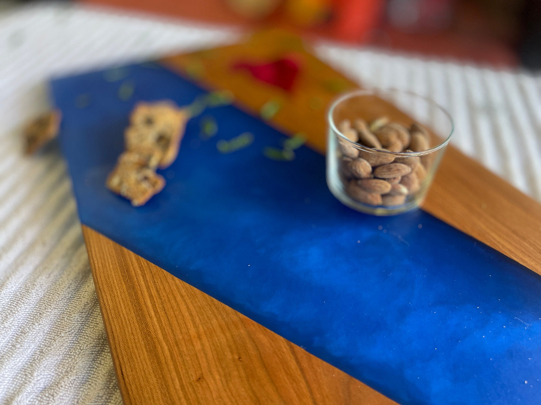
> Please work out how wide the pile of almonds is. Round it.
6 centimeters.
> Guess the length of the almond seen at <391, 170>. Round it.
2 centimeters.
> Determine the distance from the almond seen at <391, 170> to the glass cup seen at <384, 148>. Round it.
2 centimeters.
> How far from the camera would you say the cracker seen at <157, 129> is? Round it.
43 centimeters.
